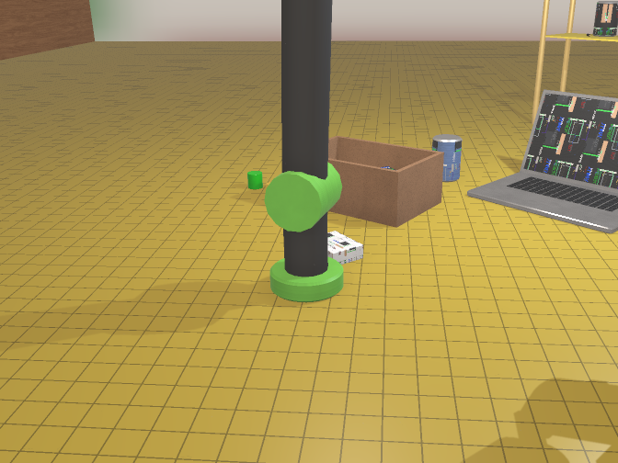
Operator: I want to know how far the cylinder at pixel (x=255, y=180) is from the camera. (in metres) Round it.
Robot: Approx. 1.6 m
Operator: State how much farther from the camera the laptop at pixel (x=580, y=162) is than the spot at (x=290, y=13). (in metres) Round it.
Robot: Approx. 0.6 m
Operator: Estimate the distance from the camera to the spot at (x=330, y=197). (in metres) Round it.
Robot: Approx. 1.0 m
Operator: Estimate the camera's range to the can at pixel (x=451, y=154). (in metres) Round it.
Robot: Approx. 1.6 m
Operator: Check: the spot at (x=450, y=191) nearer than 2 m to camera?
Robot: Yes
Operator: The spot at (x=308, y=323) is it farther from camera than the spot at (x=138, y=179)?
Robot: No
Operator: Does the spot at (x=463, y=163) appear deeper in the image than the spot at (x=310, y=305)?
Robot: Yes
